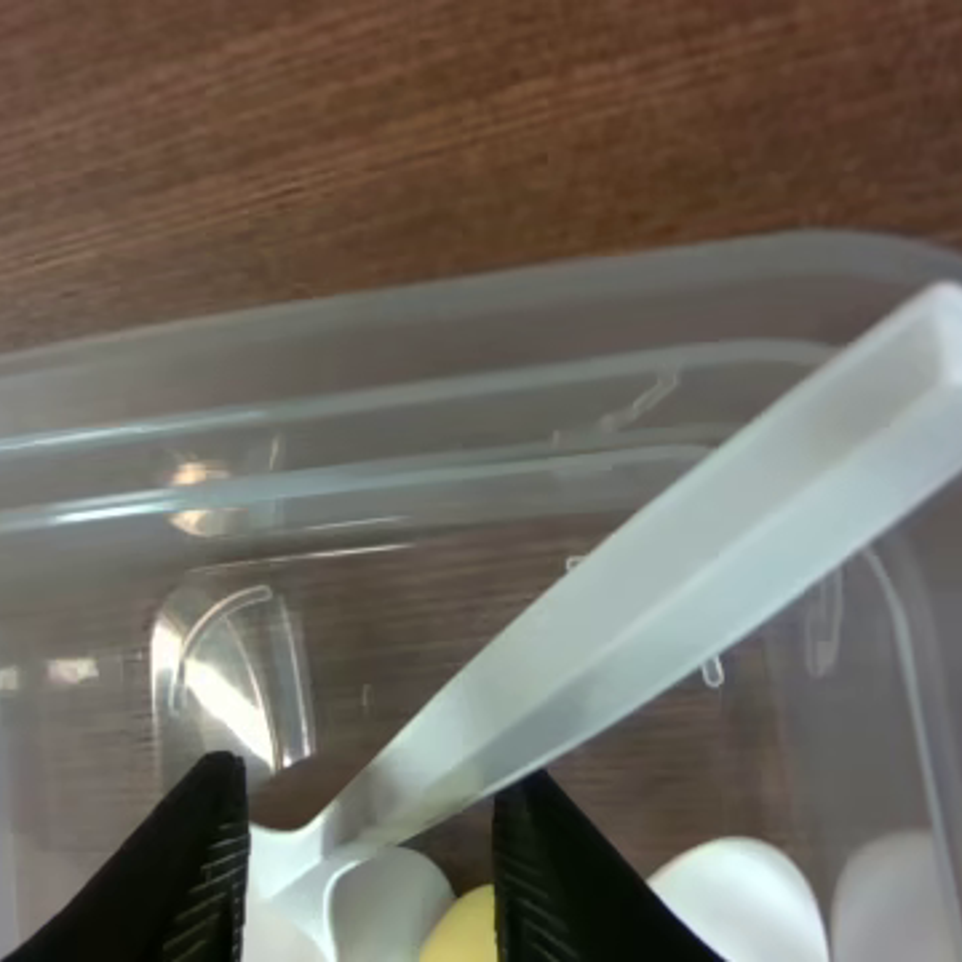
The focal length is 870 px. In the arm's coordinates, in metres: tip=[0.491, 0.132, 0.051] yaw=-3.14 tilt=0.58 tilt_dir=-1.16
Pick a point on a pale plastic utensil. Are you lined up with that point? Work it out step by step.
Pale plastic utensil: at (736, 891)
Spot straight below the gripper: (455, 710)
Offset right in the image: about 0.045 m
Offset up in the image: about -0.024 m
Image right, in the arm's axes = (cos(yaw), sin(yaw)) = (cos(-3.14), sin(-3.14)) = (-1.000, -0.002)
Image up, in the arm's axes = (-sin(yaw), cos(yaw)) = (0.002, -1.000)
Move = offset right * image right + offset up * image up = 0.045 * (-1.000, -0.002) + (-0.024) * (0.002, -1.000) = (-0.045, 0.024) m
New position = tip + move = (0.491, 0.132) + (-0.045, 0.024) = (0.446, 0.156) m
Length of the move = sqrt((-0.045)^2 + 0.024^2) = 0.051 m
Lined up (within 0.02 m)? 0.051 >= 0.02, so no
